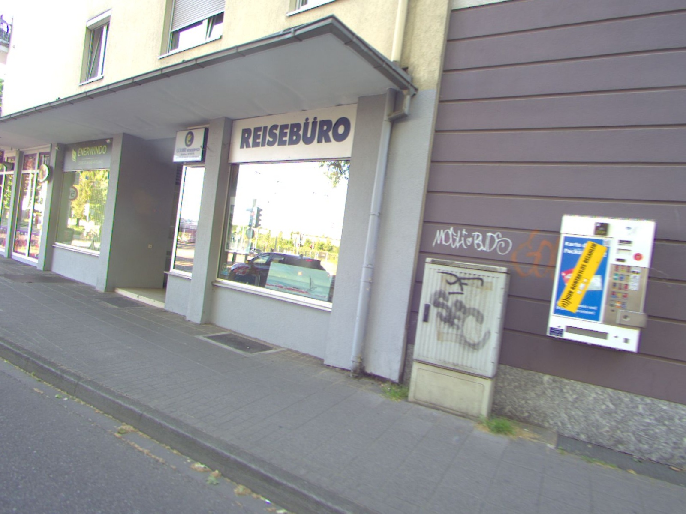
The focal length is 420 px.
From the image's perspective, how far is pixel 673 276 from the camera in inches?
134

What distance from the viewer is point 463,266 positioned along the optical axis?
3930 millimetres

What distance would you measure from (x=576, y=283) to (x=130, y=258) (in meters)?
8.53

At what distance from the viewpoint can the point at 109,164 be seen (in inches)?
371

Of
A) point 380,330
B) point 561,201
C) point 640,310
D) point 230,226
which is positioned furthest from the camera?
point 230,226

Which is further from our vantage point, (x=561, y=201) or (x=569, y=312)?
(x=561, y=201)

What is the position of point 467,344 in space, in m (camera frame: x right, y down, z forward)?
(1.16, 0.78, 3.88)

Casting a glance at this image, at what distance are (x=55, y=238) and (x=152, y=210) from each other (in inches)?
145

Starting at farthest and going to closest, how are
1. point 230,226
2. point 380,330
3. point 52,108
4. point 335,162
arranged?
point 52,108 → point 230,226 → point 335,162 → point 380,330

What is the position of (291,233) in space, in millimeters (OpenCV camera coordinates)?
(-1285, -575, 10677)

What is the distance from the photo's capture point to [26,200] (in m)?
13.0

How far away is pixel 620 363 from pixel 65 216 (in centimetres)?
1242

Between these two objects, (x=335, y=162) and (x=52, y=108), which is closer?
(x=335, y=162)

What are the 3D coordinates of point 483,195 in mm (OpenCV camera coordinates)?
(1416, -595, 4238)

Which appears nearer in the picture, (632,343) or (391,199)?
(632,343)

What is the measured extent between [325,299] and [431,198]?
1947mm

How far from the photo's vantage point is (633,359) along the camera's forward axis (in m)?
3.50

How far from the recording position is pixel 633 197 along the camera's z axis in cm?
361

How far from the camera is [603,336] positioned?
3398 millimetres

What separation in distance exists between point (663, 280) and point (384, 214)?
2623mm

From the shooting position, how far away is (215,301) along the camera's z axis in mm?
6729

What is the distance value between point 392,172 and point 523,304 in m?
1.93

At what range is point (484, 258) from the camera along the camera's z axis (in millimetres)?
4173
